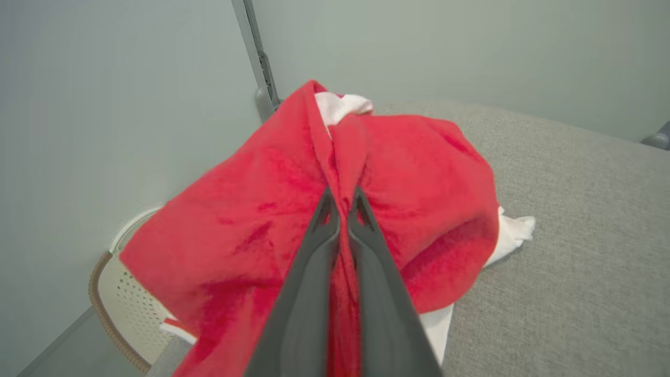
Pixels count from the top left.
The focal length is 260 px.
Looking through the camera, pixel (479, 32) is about 0.484 m away.
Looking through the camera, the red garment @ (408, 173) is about 0.141 m away.
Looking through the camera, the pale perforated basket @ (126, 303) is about 0.422 m away.
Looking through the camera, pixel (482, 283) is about 0.162 m away.
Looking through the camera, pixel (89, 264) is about 0.414 m away.
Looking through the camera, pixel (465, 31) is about 0.494 m away.
